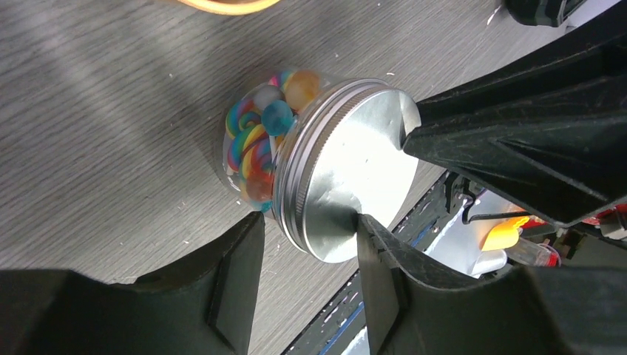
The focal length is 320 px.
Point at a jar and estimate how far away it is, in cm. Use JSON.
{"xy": [316, 166], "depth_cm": 11.4}
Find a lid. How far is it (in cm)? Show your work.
Pixel: (344, 166)
Edges: (302, 249), (389, 87)
Span in pixels = sqrt((389 - 302)^2 + (249 - 87)^2) = 184 px
Actual span ≈ 7.2 cm
Distance from the camera = focal length * actual span / span in pixels = 320 * 7.2 / 184 = 12.5 cm
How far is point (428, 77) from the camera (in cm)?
27.5
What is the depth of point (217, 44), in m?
0.14
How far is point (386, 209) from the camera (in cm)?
15.9
